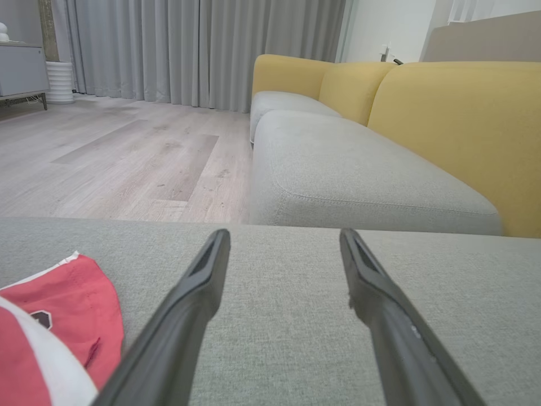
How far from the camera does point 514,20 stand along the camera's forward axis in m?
0.99

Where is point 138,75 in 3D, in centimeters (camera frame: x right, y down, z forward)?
(-148.2, -144.1, 320.2)

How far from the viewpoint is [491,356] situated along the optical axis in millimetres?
180

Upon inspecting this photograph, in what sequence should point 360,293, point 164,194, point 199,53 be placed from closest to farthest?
point 360,293 < point 164,194 < point 199,53

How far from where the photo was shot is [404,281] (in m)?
0.25

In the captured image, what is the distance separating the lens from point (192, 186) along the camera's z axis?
51.38 inches

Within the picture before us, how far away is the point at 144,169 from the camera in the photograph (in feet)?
4.69

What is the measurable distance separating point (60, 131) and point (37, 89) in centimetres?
67.9

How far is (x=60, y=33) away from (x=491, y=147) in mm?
3838

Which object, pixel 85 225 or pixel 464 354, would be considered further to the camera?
pixel 85 225

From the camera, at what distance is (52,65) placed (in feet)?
7.95

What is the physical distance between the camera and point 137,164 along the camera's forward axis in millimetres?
1474

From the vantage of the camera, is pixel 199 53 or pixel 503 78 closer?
pixel 503 78

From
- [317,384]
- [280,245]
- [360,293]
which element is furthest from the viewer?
[280,245]

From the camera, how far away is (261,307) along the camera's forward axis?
208mm

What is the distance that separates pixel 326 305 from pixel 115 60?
3.78m

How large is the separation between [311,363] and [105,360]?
118 millimetres

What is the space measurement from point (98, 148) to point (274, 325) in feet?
5.86

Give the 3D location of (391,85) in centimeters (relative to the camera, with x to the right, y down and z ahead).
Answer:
(57.6, -55.8, 130.4)

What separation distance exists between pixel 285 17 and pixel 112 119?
2.13 metres

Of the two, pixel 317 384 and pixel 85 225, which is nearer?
pixel 317 384

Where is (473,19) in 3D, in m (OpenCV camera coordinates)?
(1.092, -0.994, 1.430)

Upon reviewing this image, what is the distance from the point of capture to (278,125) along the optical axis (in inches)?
42.38
